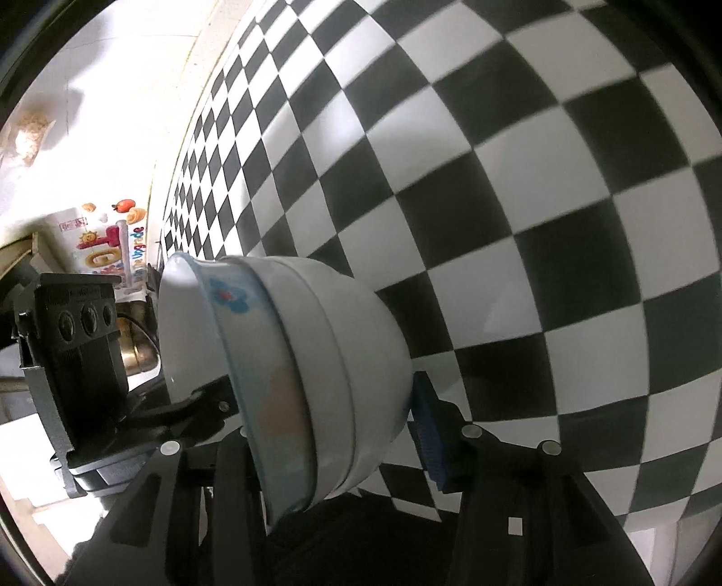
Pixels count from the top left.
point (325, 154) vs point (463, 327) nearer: point (463, 327)
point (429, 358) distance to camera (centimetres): 13.2
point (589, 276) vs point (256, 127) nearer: point (589, 276)
